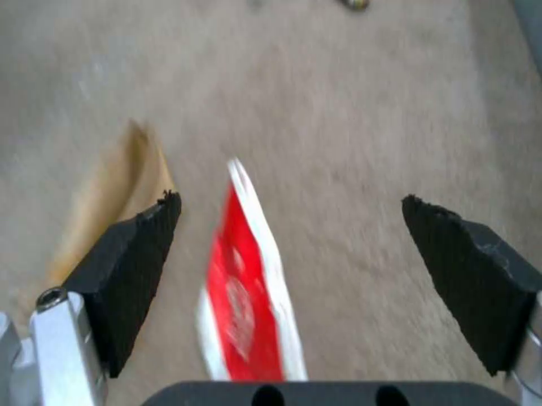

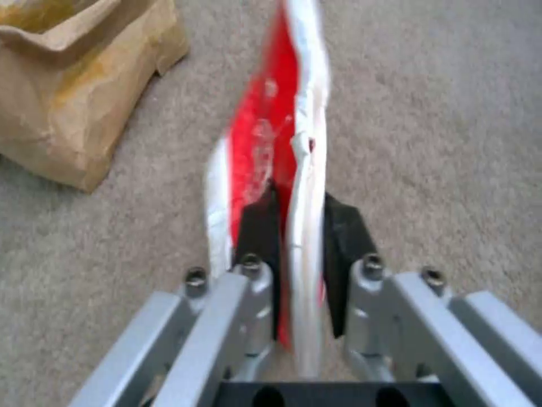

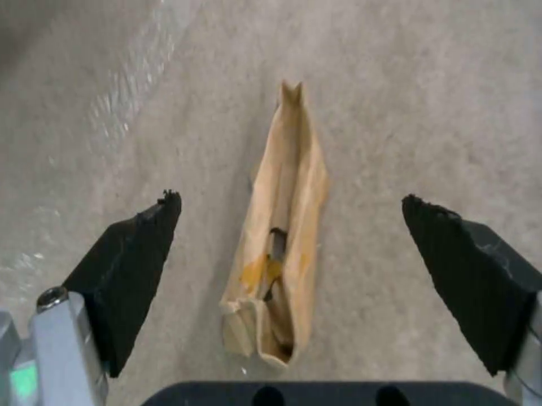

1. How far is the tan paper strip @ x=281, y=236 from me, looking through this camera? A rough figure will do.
21 cm
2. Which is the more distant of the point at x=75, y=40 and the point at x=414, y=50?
the point at x=414, y=50
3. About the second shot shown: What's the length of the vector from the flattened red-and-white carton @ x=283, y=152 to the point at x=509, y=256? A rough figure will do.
21 cm
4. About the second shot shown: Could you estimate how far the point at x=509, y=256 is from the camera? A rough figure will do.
22 cm
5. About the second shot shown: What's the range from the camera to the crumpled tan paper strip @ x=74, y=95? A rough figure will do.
15 cm
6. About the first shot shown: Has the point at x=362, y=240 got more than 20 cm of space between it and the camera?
yes
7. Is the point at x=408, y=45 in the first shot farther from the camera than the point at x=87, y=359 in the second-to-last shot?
yes
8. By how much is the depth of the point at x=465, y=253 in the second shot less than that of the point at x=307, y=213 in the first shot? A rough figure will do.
11 cm
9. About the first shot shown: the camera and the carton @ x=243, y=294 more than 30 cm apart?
no
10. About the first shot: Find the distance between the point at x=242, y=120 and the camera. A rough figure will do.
38 cm
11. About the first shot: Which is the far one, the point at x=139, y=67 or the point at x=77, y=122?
the point at x=139, y=67
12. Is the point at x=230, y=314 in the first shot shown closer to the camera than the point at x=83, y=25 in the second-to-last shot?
no
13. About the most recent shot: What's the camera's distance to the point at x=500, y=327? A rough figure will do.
7 cm
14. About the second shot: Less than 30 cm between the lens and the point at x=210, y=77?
yes
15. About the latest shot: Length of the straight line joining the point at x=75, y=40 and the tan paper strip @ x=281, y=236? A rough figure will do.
27 cm
